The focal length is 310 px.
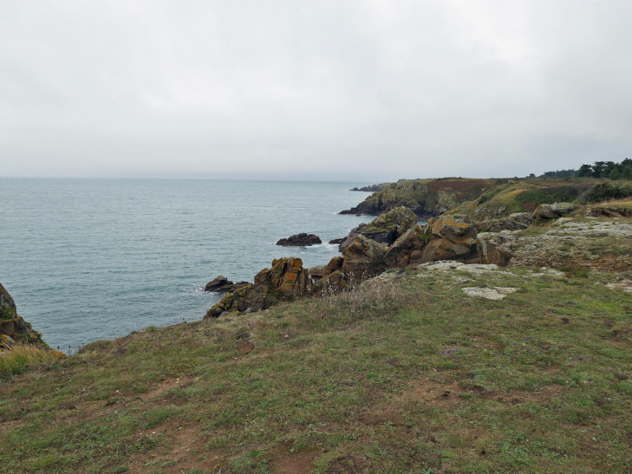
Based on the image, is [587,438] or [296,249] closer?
[587,438]

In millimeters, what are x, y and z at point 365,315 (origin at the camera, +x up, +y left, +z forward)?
(-3768, -2345, 14890)

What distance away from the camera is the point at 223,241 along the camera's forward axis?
68902 millimetres

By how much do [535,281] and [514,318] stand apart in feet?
18.5

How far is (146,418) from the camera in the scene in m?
8.24

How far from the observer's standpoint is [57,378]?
11322 mm

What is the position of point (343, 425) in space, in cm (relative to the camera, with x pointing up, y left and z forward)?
(-433, -63, 716)

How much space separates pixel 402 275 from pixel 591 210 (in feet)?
62.7

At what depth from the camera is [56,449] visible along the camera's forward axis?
23.8 feet

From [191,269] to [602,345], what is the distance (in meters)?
47.5

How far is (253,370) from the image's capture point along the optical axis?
10.6 m

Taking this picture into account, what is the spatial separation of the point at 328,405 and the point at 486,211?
71759 mm

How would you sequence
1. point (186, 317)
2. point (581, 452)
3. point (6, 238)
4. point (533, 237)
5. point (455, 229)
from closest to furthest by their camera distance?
point (581, 452) → point (533, 237) → point (455, 229) → point (186, 317) → point (6, 238)

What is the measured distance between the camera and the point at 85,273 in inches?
1708

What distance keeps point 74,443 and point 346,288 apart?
19.1m

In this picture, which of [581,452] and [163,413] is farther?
[163,413]

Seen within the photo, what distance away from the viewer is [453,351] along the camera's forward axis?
34.2ft

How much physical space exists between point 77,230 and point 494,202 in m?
96.7

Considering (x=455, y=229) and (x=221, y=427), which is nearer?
(x=221, y=427)

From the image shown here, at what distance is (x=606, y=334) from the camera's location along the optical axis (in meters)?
10.3

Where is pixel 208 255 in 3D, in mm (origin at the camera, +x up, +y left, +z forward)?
(-3387, 19637, 57119)

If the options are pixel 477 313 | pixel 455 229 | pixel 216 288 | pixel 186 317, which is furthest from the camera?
pixel 216 288

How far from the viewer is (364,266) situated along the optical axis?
29552 mm
